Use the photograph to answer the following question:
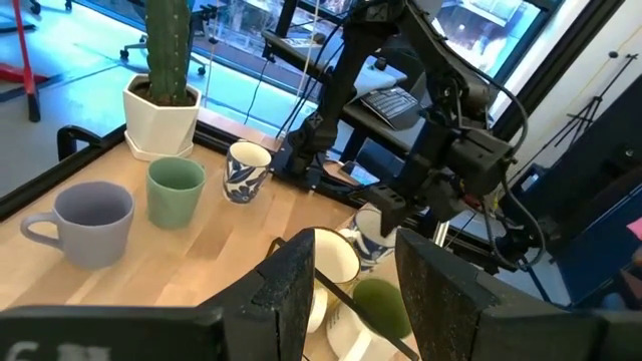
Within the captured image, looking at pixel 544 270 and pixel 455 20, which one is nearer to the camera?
pixel 544 270

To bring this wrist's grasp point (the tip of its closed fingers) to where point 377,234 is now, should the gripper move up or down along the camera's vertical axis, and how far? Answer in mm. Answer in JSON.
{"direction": "down", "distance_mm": 64}

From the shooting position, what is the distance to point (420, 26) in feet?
1.464

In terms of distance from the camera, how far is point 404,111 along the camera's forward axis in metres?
1.328

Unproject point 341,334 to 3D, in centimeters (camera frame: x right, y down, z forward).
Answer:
(2.3, 19.7, 42.2)

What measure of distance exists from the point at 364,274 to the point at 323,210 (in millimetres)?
215

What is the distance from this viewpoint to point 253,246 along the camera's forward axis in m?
0.601

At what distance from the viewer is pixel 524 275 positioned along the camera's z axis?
2566 mm

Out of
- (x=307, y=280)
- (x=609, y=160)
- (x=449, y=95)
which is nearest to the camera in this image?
(x=307, y=280)

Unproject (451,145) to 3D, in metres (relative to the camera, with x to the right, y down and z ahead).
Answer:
(0.174, -0.052, 0.442)

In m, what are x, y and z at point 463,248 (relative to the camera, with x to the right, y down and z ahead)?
(0.365, 0.168, 0.844)

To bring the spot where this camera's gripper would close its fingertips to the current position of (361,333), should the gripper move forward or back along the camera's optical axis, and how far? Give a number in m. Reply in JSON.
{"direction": "forward", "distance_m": 0.282}

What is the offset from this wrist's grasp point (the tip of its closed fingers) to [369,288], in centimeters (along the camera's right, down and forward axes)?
(5.4, 12.8, 34.6)

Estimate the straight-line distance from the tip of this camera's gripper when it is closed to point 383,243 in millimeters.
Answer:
442

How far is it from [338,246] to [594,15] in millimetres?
577

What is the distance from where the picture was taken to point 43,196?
0.511 m

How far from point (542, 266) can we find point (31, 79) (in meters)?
3.849

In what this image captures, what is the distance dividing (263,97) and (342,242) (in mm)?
2910

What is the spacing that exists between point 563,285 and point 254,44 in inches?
141.55

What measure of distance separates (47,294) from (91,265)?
0.180 feet

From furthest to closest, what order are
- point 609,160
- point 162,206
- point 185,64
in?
point 609,160 > point 185,64 > point 162,206

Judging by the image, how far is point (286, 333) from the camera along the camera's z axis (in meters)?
0.065

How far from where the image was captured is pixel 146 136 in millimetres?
630

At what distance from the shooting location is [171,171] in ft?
1.817

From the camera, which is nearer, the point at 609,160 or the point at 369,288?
the point at 369,288

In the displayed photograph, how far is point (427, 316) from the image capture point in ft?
0.260

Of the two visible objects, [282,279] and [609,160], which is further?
[609,160]
